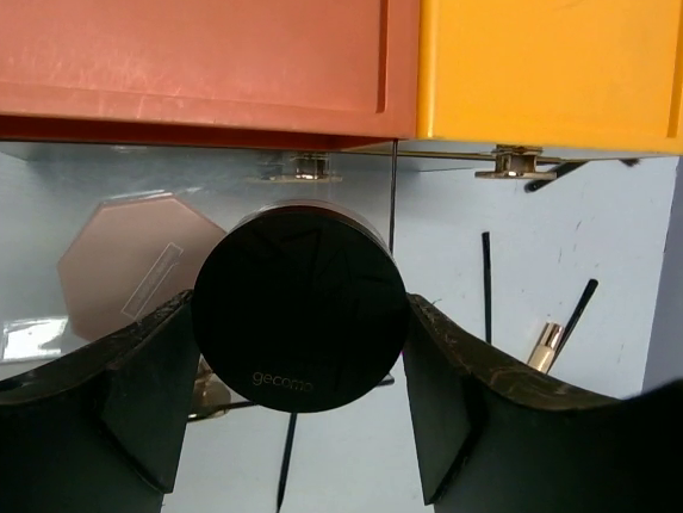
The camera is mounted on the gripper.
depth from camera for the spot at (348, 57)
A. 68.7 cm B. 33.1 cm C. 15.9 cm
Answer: C. 15.9 cm
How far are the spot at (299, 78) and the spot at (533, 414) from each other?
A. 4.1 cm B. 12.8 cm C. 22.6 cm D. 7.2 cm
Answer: B. 12.8 cm
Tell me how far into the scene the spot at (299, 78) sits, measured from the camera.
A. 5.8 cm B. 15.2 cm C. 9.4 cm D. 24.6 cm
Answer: B. 15.2 cm
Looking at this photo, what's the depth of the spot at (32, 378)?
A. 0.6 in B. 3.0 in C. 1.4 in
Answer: B. 3.0 in
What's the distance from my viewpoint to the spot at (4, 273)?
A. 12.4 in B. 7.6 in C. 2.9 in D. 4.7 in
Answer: A. 12.4 in
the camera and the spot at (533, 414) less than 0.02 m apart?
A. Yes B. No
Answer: B. No
